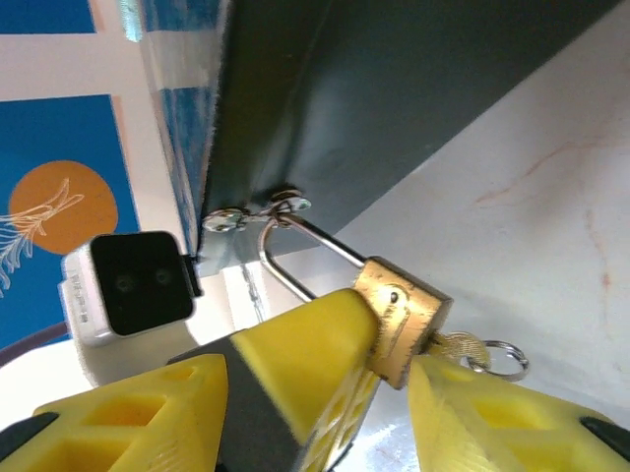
Measured from the fingertips in the gripper frame, the brass padlock near (x=407, y=313) lies 2.4 cm right, 0.6 cm up and 1.6 cm forward.
Relative to the jaws, the side-to-side position of the key near (x=458, y=346) is 3.8 cm right.
